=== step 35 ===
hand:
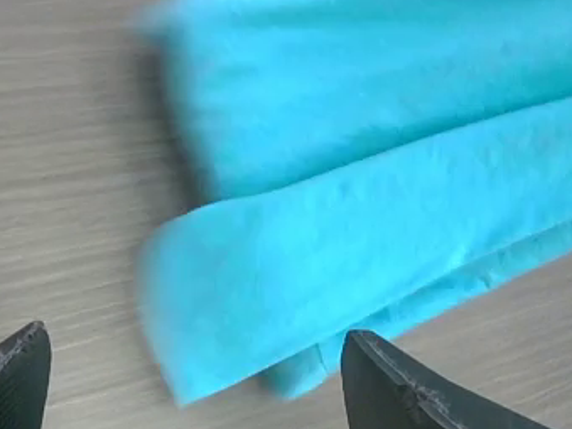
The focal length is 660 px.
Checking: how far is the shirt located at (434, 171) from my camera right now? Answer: 43.1 centimeters
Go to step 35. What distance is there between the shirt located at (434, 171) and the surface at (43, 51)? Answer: 30.8 centimeters
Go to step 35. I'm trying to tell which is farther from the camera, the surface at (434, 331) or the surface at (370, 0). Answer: the surface at (434, 331)
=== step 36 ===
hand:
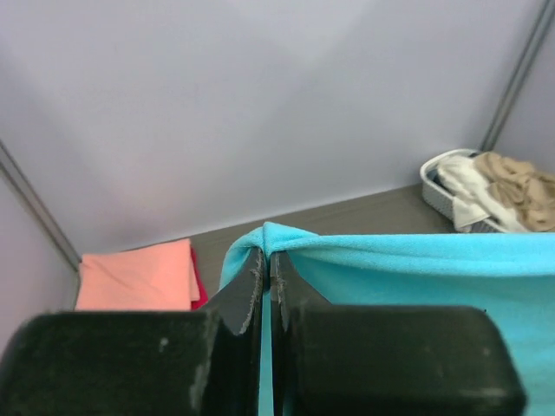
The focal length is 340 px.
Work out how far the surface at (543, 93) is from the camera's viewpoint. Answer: 82.8 centimeters
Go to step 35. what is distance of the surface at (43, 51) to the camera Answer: 50.6 centimeters
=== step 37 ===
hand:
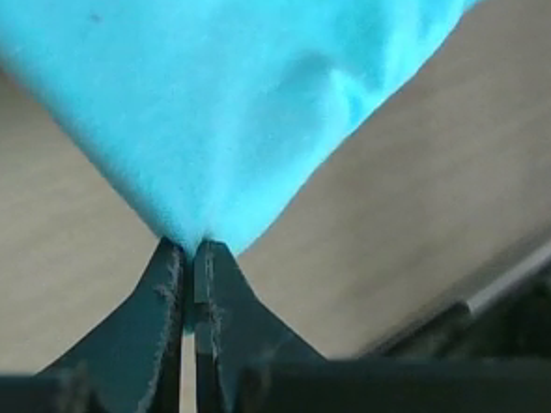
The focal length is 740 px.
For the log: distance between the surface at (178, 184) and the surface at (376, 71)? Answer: 8.0 centimeters
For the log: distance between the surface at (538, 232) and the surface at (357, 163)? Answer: 20.4 centimeters
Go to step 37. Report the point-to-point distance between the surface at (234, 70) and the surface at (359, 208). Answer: 18.3 centimeters
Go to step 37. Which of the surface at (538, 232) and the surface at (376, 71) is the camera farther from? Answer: the surface at (538, 232)
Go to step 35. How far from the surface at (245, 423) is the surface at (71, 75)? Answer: 29.4 centimeters
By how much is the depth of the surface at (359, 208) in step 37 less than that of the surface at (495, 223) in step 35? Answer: 8.0 centimeters
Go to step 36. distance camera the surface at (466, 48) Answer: 78.8 centimeters
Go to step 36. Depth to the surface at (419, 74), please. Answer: 79.9 centimeters
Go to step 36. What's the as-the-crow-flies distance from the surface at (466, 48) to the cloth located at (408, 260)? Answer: 85.3 centimeters
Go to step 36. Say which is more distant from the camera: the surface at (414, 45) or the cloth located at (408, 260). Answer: the surface at (414, 45)
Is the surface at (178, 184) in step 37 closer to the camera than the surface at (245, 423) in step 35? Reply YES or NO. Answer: YES
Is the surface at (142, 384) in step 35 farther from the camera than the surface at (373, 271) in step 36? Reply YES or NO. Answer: YES
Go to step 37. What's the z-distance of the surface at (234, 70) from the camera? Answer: 18.7 centimeters
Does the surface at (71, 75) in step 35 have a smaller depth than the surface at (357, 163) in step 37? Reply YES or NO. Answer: NO
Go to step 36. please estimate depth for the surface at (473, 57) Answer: 81.1 centimeters
